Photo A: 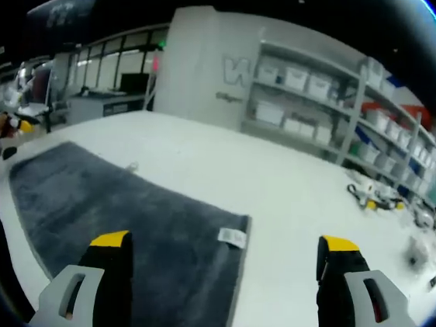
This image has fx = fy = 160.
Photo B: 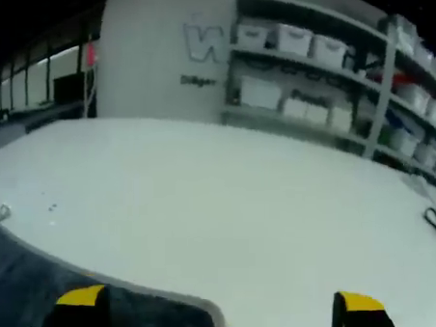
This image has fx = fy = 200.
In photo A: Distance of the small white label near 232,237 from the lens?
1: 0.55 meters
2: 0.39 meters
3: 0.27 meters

3: 0.27 meters

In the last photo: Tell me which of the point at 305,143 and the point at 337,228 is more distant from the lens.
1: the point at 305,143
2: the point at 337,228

1: the point at 305,143

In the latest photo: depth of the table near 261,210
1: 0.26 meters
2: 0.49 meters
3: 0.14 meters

1: 0.26 meters

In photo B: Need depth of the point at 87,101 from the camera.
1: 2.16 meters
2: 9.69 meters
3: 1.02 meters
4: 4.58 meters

1: 2.16 meters

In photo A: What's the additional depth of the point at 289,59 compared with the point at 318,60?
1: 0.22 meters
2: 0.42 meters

2: 0.42 meters

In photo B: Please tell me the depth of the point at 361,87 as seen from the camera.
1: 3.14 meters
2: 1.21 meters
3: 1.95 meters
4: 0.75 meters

3: 1.95 meters

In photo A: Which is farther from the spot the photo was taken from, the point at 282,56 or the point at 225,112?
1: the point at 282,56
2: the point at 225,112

2: the point at 225,112

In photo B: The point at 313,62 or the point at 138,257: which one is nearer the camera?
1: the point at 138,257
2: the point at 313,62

1: the point at 138,257

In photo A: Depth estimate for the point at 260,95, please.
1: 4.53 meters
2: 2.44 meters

2: 2.44 meters

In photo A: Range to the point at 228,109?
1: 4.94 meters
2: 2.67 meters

2: 2.67 meters

